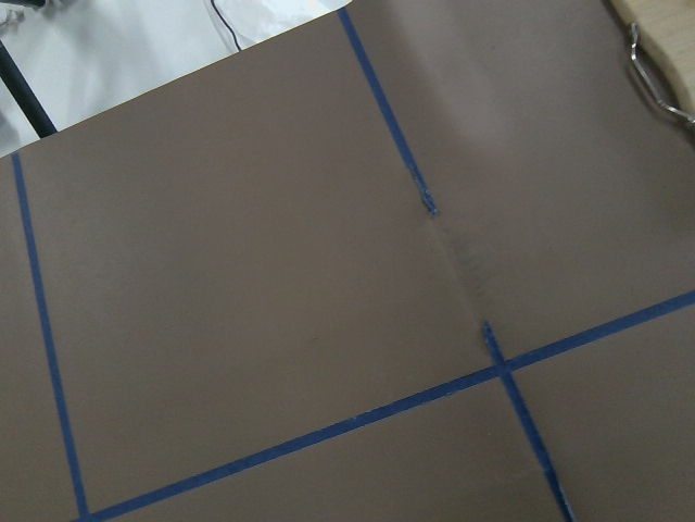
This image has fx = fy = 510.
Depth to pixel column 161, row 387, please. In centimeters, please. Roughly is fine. 48 centimeters
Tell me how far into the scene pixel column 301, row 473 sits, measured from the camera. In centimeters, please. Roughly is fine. 44 centimeters
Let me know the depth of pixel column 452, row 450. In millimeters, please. 419 millimeters
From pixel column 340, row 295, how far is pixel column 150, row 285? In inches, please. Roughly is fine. 8 inches
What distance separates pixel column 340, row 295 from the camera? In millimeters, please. 467 millimeters
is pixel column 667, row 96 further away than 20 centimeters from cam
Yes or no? yes
